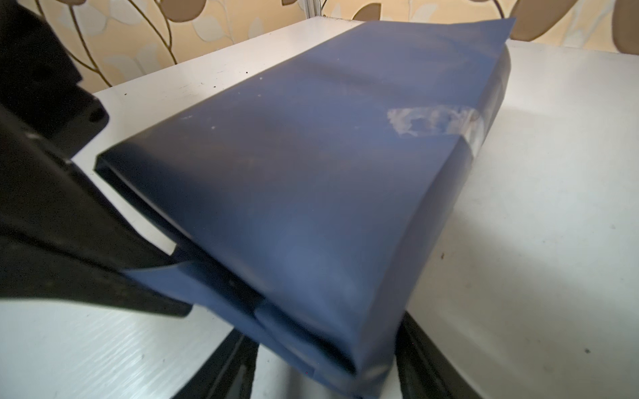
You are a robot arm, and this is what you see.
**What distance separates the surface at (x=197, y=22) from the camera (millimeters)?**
approx. 523 mm

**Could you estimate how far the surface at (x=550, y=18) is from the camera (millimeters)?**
approx. 303 mm

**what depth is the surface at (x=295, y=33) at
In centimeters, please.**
approx. 51.7 cm

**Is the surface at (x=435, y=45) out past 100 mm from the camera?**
yes

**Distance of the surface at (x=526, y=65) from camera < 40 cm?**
yes

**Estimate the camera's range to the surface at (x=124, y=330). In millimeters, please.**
approx. 133 mm

